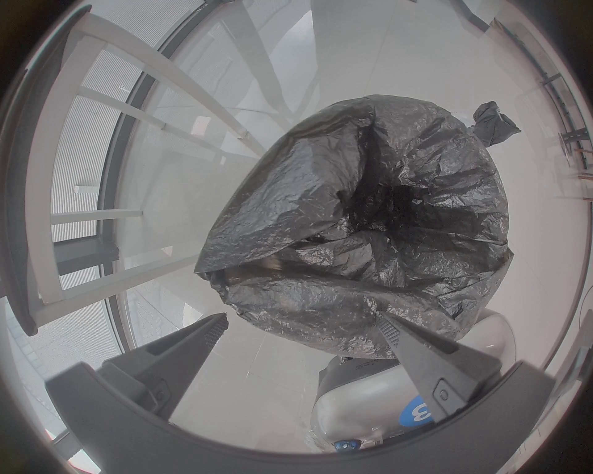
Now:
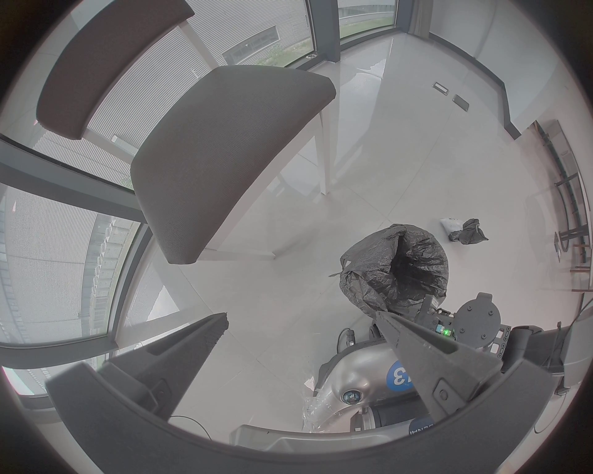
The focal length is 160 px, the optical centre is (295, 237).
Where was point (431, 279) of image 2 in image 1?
[472, 224]
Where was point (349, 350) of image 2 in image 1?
[333, 383]
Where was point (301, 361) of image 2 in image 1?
[299, 369]
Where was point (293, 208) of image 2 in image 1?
[209, 179]
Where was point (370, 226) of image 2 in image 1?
hidden
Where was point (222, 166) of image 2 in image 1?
out of view
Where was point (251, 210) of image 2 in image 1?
[169, 206]
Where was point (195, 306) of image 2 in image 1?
[172, 334]
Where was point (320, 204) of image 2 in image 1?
[241, 156]
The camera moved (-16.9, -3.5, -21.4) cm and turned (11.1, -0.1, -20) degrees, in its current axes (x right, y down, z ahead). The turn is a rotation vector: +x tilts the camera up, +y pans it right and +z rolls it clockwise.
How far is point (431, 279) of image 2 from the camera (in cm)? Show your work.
In image 1: (472, 224)
Lens distortion: too large to triangulate
Depth ≈ 31.6 cm
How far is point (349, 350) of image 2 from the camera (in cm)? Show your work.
In image 1: (333, 383)
Lens distortion: too large to triangulate
Depth ≈ 35.5 cm
